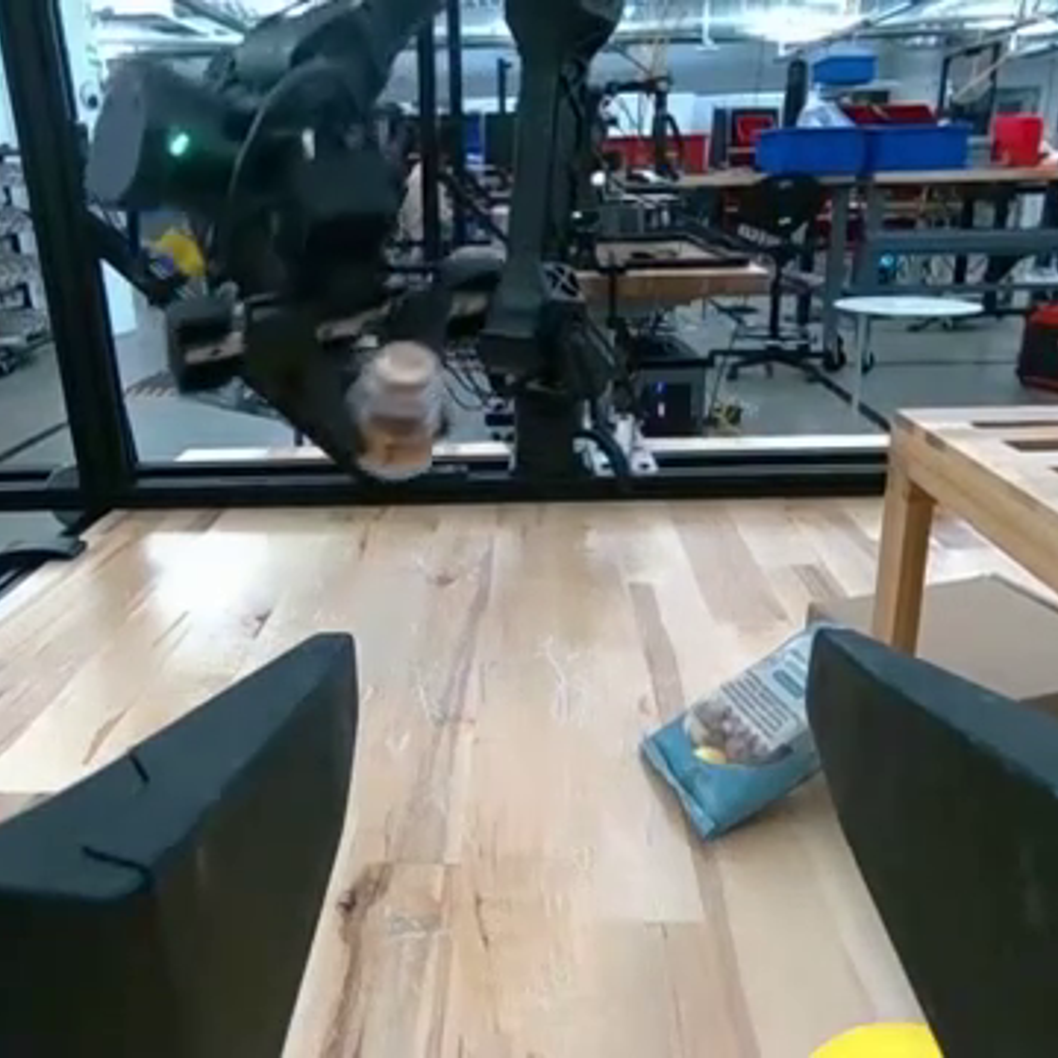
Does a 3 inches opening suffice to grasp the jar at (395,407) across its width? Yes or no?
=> yes
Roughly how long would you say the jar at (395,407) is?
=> approximately 2.7 inches
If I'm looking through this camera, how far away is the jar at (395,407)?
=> approximately 18.2 inches
